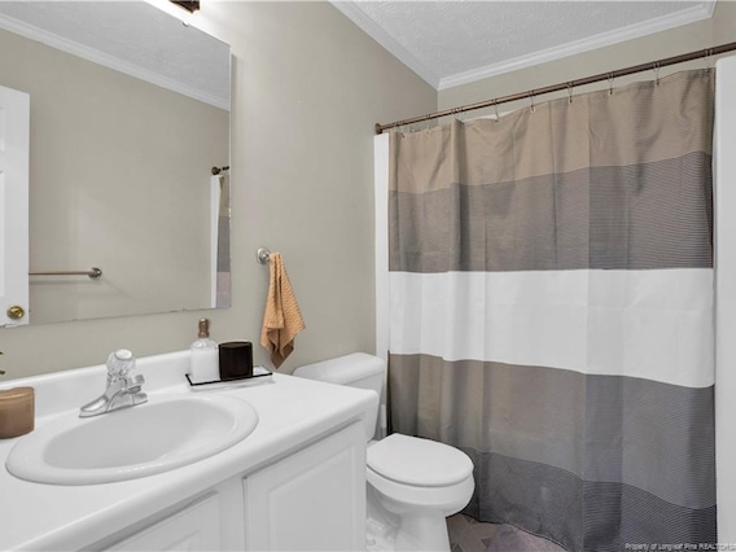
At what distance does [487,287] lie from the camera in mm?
1920

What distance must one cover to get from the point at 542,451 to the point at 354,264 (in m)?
1.13

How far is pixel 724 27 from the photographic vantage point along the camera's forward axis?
1.89 metres

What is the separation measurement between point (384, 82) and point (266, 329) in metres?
1.50

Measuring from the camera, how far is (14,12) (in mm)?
974

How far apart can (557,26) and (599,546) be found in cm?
238

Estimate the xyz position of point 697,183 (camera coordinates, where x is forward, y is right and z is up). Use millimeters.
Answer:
(1516, 1124, 317)

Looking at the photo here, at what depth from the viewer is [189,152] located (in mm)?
1331

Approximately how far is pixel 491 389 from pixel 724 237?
100cm

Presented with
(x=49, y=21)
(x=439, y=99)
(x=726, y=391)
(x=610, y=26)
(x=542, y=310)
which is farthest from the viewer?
(x=439, y=99)

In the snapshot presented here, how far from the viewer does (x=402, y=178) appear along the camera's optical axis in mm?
2120

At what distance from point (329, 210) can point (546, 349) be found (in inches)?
42.7

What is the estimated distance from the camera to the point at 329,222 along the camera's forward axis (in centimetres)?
190

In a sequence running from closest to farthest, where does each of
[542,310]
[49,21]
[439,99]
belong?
[49,21] < [542,310] < [439,99]

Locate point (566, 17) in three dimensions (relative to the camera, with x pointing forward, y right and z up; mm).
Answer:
(2159, 978, 1275)

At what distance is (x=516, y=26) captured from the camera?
2.20 meters

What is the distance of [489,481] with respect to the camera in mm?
1933

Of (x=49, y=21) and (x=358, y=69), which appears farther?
(x=358, y=69)

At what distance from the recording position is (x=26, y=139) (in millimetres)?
976

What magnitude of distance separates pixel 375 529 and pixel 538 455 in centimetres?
74

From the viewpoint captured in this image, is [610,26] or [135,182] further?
[610,26]

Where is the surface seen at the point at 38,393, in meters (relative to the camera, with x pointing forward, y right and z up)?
(0.97, -0.77, -0.27)

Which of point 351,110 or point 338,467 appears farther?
point 351,110
